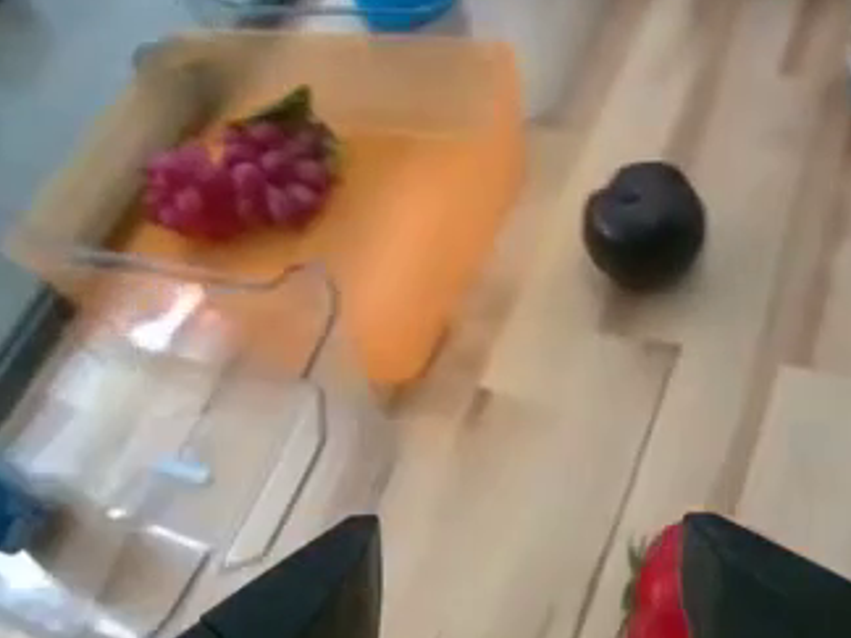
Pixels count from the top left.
Is the dark fruit at (x=642, y=221) more than 3 centimetres wide? Write 1 for yes and 0 for no.
1
To put the red fruit at (x=652, y=628) at the dark fruit at (x=642, y=221), which way in the frame must it move? Answer with up or down.
up
